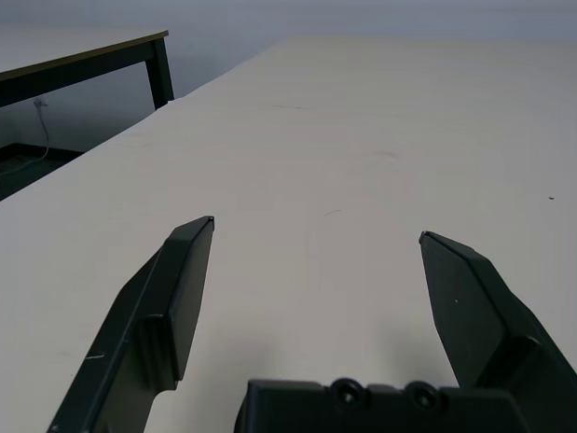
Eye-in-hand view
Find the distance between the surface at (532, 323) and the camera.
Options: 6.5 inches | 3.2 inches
3.2 inches
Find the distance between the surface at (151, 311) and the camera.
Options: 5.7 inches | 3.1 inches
3.1 inches
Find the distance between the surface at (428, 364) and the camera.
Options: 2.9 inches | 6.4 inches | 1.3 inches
6.4 inches
